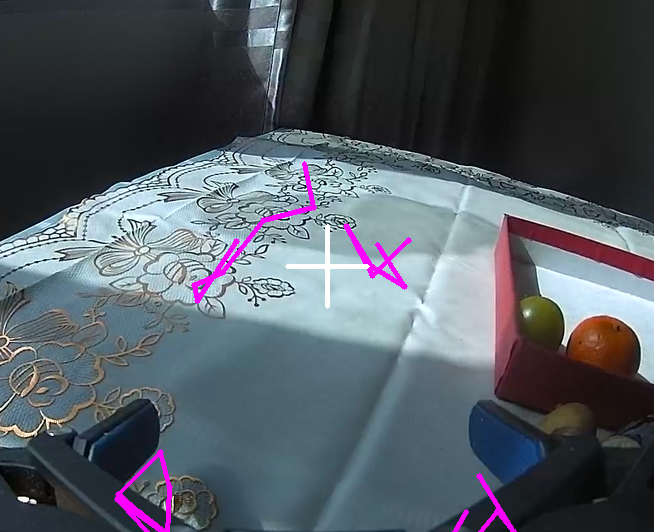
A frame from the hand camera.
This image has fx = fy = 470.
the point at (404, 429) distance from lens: 0.190 m
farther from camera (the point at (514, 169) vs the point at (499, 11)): The point at (514, 169)
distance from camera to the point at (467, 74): 1.103 m
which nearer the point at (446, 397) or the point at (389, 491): The point at (389, 491)
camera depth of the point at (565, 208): 0.547 m
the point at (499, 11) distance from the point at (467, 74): 0.238 m
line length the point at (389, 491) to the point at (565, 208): 0.506 m
